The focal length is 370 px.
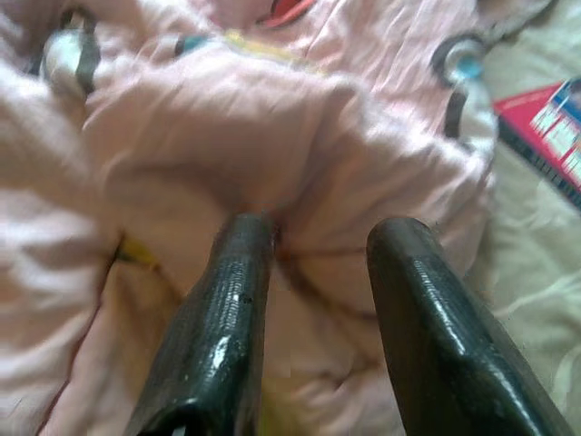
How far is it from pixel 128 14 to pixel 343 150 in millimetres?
158

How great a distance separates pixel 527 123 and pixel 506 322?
6.60 inches

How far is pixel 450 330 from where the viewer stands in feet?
0.195

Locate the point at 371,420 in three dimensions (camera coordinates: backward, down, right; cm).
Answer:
(-16.1, 9.1, 3.5)

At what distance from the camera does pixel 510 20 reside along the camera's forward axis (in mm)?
357

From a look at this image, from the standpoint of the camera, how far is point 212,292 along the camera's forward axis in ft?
0.212

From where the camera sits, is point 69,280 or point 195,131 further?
point 69,280

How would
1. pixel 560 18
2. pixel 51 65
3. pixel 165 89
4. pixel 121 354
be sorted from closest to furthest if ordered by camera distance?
1. pixel 165 89
2. pixel 121 354
3. pixel 51 65
4. pixel 560 18

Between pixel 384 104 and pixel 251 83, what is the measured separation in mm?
139

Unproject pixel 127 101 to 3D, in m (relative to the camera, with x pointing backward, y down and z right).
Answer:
(-0.141, -0.045, -0.065)

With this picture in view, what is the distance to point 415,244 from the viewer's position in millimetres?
81

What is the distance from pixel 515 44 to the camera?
350mm

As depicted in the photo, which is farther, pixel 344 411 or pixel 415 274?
pixel 344 411

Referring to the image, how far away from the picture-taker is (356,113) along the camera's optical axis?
0.150 meters

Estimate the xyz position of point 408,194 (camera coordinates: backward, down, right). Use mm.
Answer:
(-160, -10, 51)

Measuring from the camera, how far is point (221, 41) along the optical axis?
0.169 m

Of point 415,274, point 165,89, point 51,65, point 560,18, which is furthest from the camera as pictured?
point 560,18

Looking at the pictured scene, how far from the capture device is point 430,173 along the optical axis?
0.538 feet

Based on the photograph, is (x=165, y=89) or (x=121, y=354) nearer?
(x=165, y=89)

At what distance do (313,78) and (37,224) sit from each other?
14.3cm

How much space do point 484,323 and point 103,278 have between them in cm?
16.6

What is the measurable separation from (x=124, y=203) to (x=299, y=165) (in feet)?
0.249

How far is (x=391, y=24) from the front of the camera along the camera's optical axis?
27.7cm
